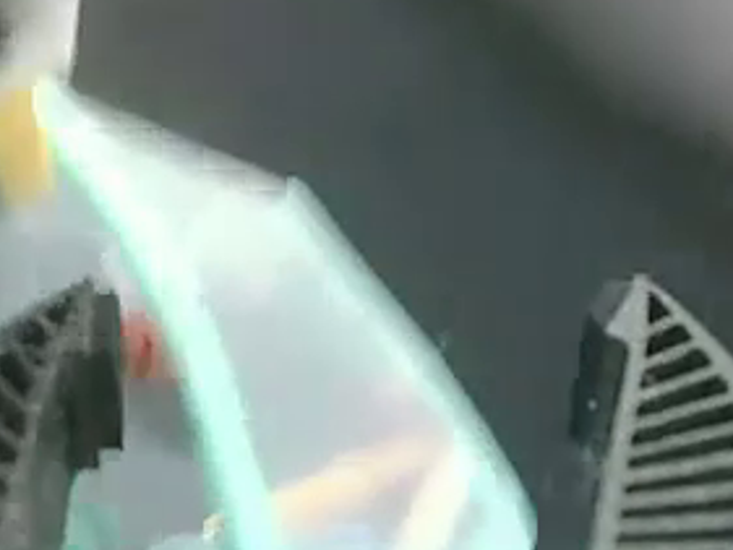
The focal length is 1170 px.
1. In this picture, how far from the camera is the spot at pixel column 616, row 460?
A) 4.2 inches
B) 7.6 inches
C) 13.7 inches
A
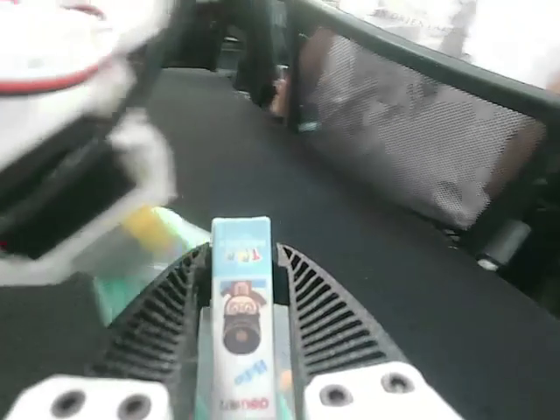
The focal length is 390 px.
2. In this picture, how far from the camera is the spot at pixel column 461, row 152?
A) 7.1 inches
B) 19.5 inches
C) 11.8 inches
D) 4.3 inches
B
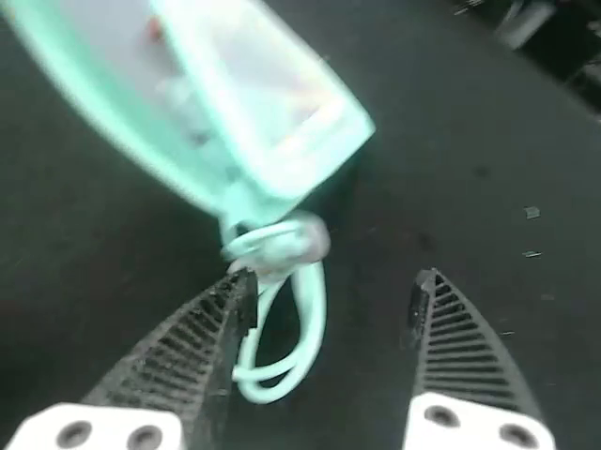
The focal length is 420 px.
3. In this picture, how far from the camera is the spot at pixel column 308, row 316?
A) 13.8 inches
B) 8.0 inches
B
